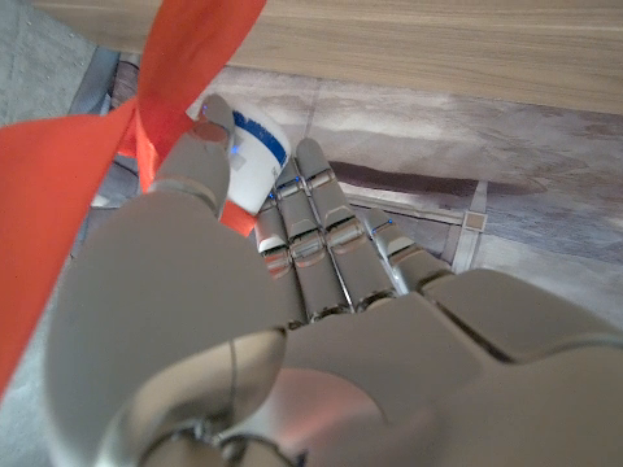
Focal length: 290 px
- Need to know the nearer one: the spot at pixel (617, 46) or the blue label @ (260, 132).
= blue label @ (260, 132)
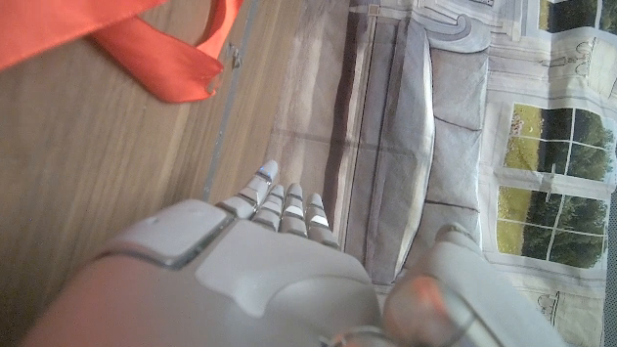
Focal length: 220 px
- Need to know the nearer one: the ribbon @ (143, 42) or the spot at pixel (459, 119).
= ribbon @ (143, 42)
